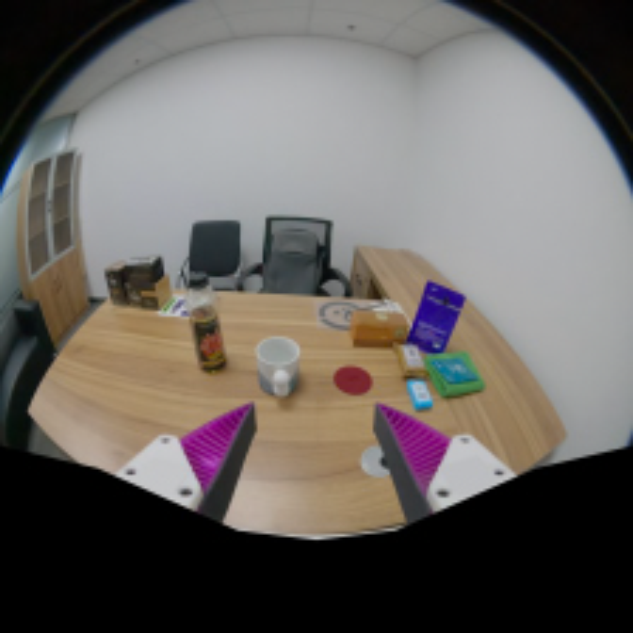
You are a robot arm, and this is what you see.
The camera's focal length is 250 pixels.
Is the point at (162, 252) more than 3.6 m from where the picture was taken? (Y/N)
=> N.
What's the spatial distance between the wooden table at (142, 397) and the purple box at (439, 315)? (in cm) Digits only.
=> 78.1
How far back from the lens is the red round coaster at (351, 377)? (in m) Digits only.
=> 0.571
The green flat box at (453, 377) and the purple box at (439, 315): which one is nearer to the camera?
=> green flat box
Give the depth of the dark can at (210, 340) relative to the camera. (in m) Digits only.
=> 0.493
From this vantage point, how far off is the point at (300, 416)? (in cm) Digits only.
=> 46.4
